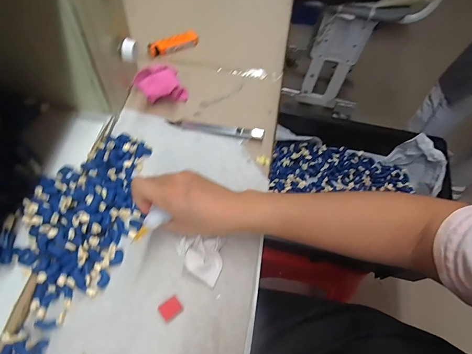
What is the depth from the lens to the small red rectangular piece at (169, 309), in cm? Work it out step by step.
Opposite edges: (161, 316), (180, 301)
Actual size parallel to the image plane ≈ 2.6 cm
Size in pixels = √((180 - 161)² + (316 - 301)²) = 24 px
Focal length ≈ 300 px
Distance from the camera = focal length · actual size / size in pixels = 300 · 2.6 / 24 = 32.5 cm
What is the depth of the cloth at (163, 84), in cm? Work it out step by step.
Opposite edges: (133, 84), (180, 84)
Actual size parallel to the image plane ≈ 6.6 cm
Size in pixels = 180 - 133 = 47 px
Distance from the camera = focal length · actual size / size in pixels = 300 · 6.6 / 47 = 42.1 cm
